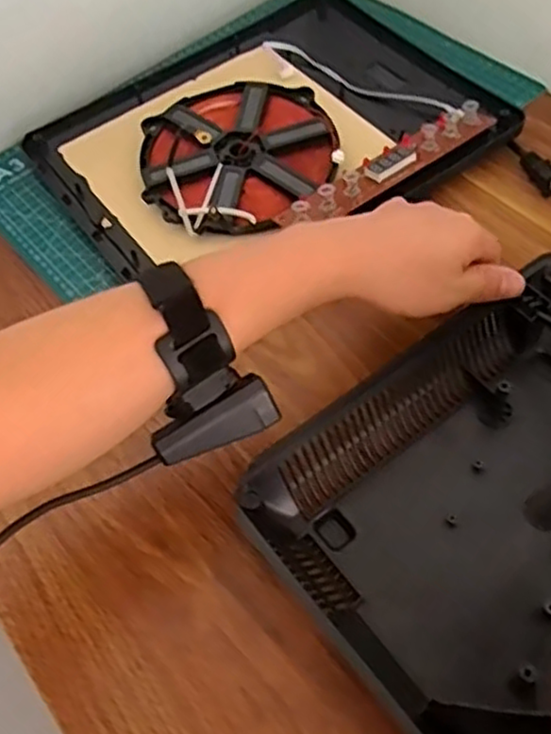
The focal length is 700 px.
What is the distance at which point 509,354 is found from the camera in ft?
1.540

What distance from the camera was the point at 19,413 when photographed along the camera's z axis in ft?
1.034

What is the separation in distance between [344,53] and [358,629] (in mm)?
531

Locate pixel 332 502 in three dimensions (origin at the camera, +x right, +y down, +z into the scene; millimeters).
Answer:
(34, 81, 420)

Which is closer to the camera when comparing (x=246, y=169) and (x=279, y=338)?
(x=279, y=338)

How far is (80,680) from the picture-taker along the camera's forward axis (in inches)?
15.41

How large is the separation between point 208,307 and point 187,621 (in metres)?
0.184

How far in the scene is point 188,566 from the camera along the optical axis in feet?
1.381

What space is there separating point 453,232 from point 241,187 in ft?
0.695

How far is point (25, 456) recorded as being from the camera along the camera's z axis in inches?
12.74

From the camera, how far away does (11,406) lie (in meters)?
0.313

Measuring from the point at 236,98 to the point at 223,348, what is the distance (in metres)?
0.340

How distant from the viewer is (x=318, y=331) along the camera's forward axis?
50.2cm

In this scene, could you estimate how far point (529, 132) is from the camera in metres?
0.599

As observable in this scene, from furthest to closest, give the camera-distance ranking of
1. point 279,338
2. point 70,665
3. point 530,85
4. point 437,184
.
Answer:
1. point 530,85
2. point 437,184
3. point 279,338
4. point 70,665

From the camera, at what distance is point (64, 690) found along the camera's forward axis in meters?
0.390

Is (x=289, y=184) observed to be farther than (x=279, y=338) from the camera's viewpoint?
Yes

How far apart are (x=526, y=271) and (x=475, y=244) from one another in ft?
0.222

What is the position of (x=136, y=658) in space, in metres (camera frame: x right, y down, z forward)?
(-0.078, 0.164, 0.394)

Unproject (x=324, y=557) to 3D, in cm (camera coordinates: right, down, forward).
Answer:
(2.8, 10.9, 40.2)

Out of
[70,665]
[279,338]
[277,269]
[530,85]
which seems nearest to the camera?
[277,269]

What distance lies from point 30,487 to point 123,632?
0.382ft

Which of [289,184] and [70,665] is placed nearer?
[70,665]
